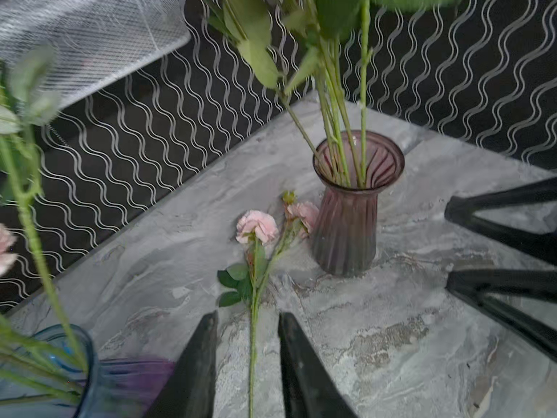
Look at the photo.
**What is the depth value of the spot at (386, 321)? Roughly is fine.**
15 inches

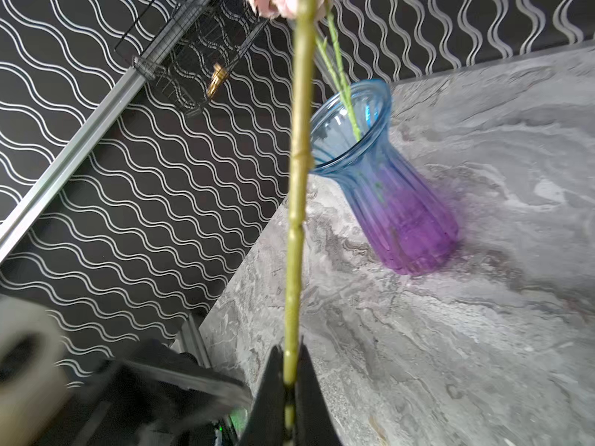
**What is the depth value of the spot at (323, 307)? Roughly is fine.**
16 inches

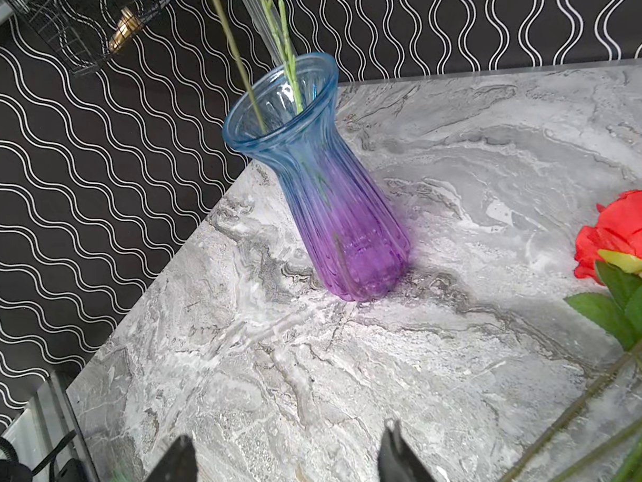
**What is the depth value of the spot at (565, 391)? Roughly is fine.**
11 inches

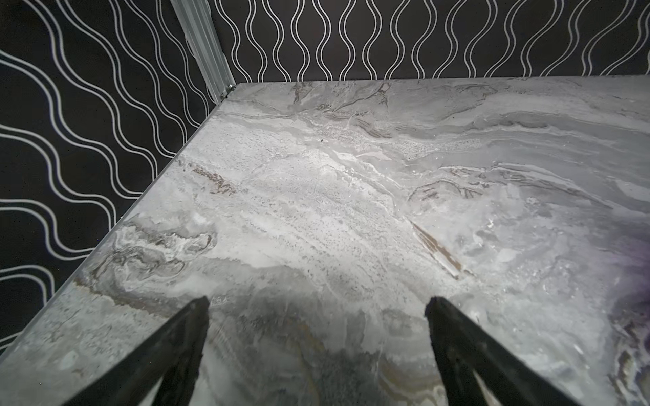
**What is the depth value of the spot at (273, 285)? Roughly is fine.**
7 inches

